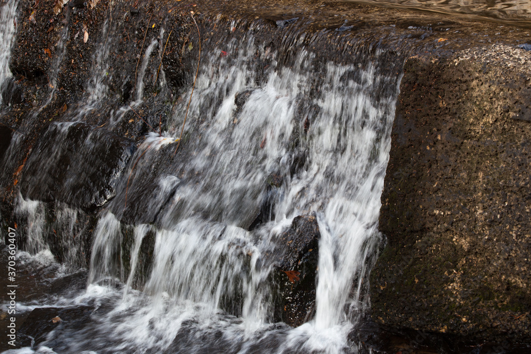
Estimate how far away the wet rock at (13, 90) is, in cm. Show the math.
Opposite edges: (12, 77), (12, 104)
Actual size ≈ 33.4 cm
Size in pixels = 104 - 77 = 27 px
Focal length ≈ 480 px
Distance from the camera = focal length · actual size / size in pixels = 480 · 33.4 / 27 = 593.8 cm
